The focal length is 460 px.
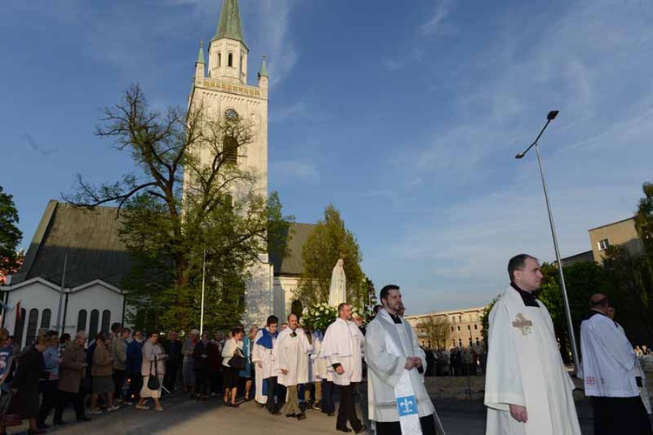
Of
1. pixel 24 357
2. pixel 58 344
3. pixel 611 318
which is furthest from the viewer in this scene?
pixel 58 344

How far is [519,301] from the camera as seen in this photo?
406 centimetres

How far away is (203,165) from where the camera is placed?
104ft

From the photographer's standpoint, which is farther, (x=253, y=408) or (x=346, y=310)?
(x=253, y=408)

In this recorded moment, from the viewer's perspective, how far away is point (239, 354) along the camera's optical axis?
40.7ft

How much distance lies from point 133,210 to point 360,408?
18.0 metres

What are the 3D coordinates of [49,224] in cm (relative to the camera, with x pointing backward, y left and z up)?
(-4016, 2424, -57)

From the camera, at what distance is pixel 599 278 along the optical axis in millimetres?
38406

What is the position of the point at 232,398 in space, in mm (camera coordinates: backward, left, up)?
(-12062, 2458, -4745)

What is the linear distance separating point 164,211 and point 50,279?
16097mm

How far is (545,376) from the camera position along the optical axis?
3805 mm

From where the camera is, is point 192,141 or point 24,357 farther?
point 192,141

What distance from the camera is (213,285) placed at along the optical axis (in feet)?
89.8

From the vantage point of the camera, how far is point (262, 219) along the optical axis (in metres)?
26.3

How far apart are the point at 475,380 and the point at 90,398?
39.9ft

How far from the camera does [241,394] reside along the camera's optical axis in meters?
15.5

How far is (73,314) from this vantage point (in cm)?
3297

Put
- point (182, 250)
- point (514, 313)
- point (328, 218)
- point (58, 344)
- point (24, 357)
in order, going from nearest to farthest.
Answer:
point (514, 313)
point (24, 357)
point (58, 344)
point (182, 250)
point (328, 218)

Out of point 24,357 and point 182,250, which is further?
point 182,250

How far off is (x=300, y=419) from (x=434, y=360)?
17.7 m

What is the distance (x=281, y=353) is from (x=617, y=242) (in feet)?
161

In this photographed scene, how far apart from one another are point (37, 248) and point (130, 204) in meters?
19.0

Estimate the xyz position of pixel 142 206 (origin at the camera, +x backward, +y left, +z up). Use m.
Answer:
(-24.41, 9.78, 0.58)
